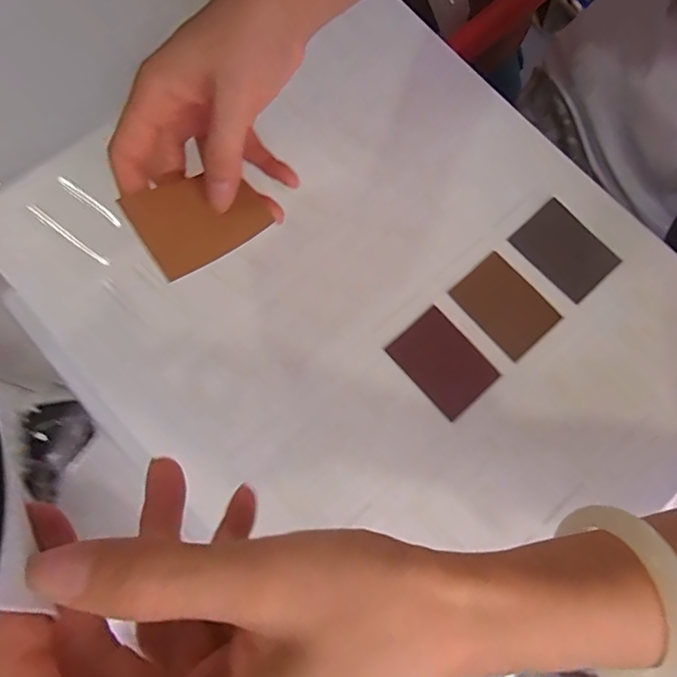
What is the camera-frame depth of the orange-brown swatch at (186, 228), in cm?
27.1
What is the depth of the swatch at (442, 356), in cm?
33.8
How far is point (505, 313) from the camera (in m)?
0.341
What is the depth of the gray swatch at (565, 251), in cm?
35.7
